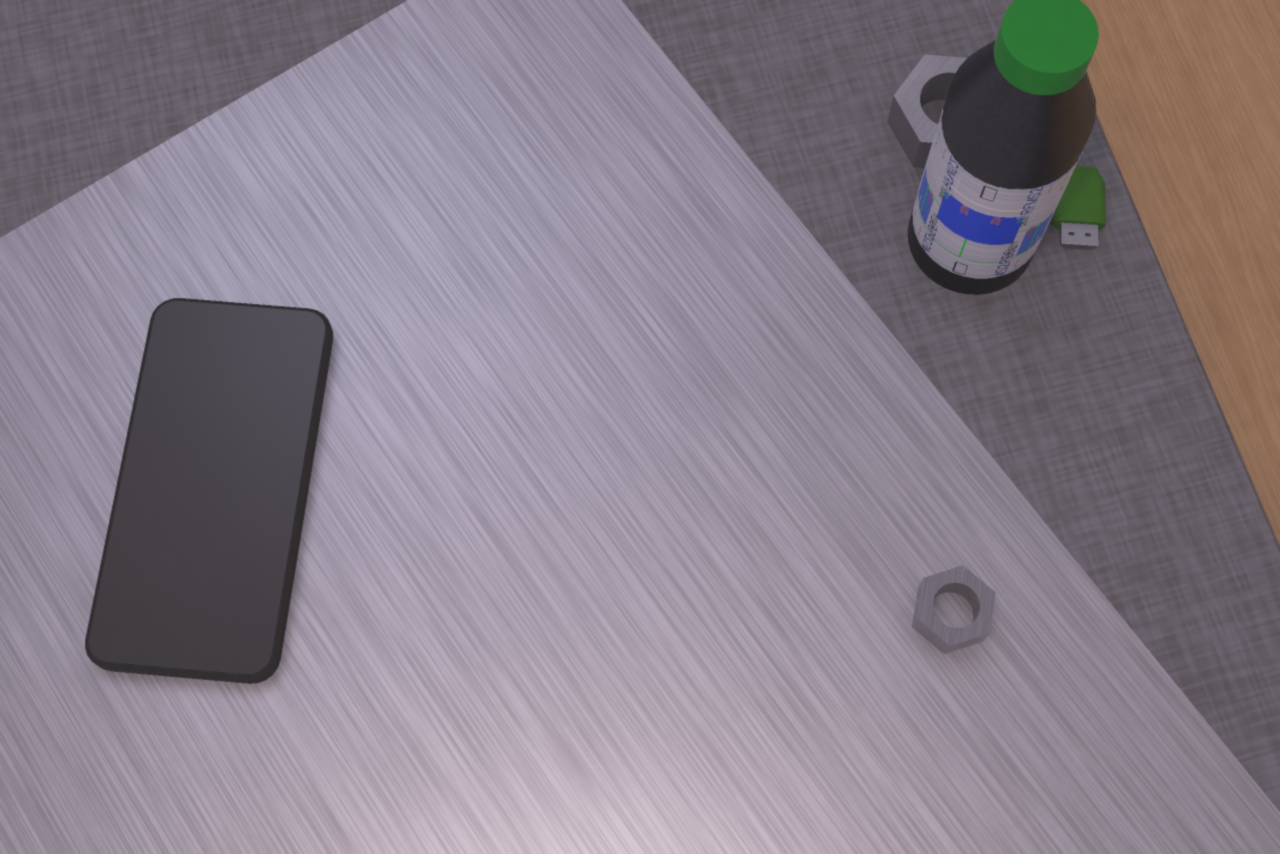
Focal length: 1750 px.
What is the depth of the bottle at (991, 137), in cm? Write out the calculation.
Actual size ~ 4.7 cm
Endpoints: (939, 121), (1076, 164)
Size in the image = sqrt((1076 - 939)**2 + (164 - 121)**2) = 144 px
Depth = focal length * actual size / size in the image = 1750 * 4.7 / 144 = 57.1 cm
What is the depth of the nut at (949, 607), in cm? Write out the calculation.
Actual size ~ 2.9 cm
Endpoints: (920, 583), (986, 636)
Size in the image = sqrt((986 - 920)**2 + (636 - 583)**2) = 85 px
Depth = focal length * actual size / size in the image = 1750 * 2.9 / 85 = 59.7 cm
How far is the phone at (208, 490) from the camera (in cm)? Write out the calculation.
Actual size ~ 14.2 cm
Endpoints: (178, 677), (239, 303)
Size in the image = sqrt((239 - 178)**2 + (677 - 303)**2) = 379 px
Depth = focal length * actual size / size in the image = 1750 * 14.2 / 379 = 65.6 cm
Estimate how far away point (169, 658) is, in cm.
61.2
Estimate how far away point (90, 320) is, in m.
0.665
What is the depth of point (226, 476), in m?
0.635
